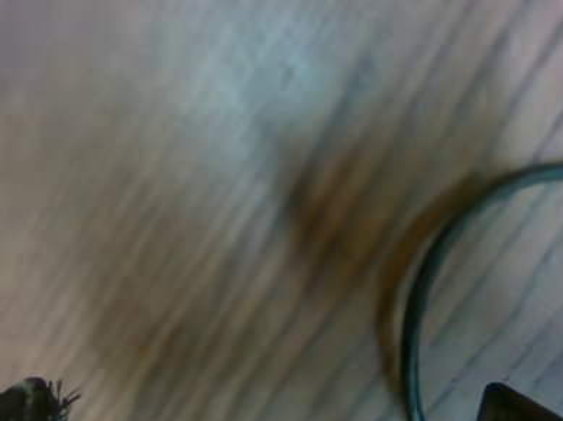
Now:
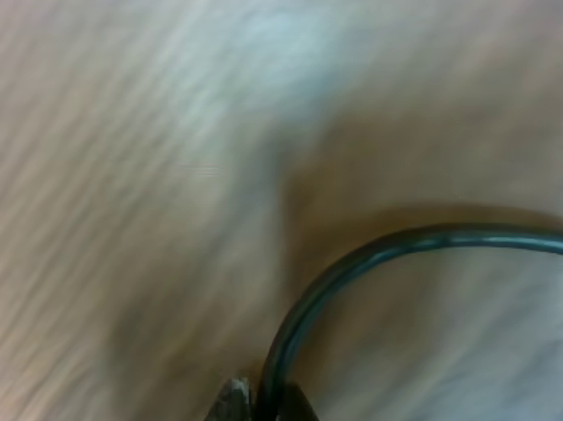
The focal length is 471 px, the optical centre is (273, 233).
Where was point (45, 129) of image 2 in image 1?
[143, 119]
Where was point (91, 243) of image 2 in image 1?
[184, 204]
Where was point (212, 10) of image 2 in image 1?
[266, 18]
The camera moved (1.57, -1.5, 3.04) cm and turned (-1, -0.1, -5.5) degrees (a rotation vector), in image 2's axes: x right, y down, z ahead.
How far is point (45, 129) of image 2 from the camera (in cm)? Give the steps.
Same point in image 1: (143, 119)
Lens distortion: small
Corrected for the turn = (143, 119) rotated by (1, 0.1, 5.5) degrees = (155, 98)
Disparity in x = 155 − 45 = 110 px
Pixels from centre = 155 − 273 = -118 px
Depth = (focal length × move right − pixels from centre × move ahead) / disparity = (471 × 1.57 − (-118) × 3.04) / 110 = (739.47 − (-358.72)) / 110 = 1098.19 / 110 = 10.0 cm
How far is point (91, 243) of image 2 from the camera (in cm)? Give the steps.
Same point in image 1: (184, 204)
Lens distortion: small
Corrected for the turn = (184, 204) rotated by (1, 0.1, 5.5) degrees = (188, 187)
Disparity in x = 188 − 91 = 97 px
Pixels from centre = 188 − 273 = -85 px
Depth = (focal length × move right − pixels from centre × move ahead) / disparity = (471 × 1.57 − (-85) × 3.04) / 97 = (739.47 − (-258.4)) / 97 = 997.87 / 97 = 10.3 cm
